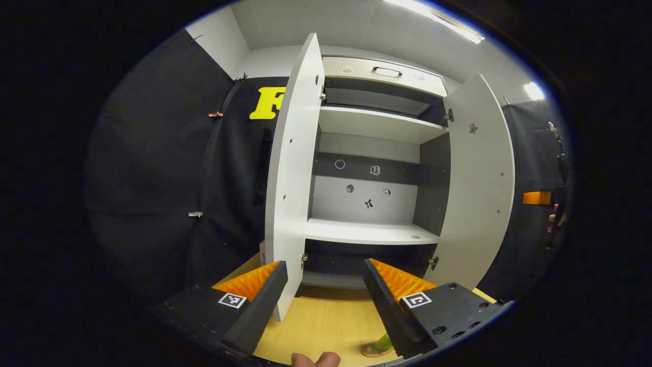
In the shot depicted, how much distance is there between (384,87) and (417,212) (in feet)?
2.10

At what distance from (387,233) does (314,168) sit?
40.8 centimetres

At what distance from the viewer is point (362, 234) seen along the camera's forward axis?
1.711 feet

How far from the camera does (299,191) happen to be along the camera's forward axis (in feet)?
1.16

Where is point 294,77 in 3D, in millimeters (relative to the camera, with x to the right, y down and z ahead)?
(-52, -205, 213)

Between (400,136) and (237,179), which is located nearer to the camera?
(400,136)

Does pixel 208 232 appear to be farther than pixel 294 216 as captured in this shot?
Yes

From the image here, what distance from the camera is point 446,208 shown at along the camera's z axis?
0.43 meters

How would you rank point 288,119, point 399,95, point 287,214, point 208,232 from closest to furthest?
point 288,119 < point 287,214 < point 399,95 < point 208,232

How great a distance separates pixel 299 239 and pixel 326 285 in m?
0.24

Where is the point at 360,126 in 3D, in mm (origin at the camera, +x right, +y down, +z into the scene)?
(146, -278, 620)

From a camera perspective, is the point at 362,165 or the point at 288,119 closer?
the point at 288,119

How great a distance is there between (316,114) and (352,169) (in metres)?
0.39

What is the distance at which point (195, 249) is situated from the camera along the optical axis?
73.2 cm

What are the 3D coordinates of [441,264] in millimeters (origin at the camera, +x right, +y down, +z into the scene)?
(379, 294, 372)

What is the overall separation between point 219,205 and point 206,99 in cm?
81.0

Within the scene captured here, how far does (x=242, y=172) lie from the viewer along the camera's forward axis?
94.5 centimetres

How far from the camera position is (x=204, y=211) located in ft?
2.78

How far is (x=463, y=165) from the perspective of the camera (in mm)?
366

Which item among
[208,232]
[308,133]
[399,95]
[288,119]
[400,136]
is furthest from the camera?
[208,232]

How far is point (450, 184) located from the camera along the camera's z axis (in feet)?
1.44

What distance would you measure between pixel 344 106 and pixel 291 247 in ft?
2.50

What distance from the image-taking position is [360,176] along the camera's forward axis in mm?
750
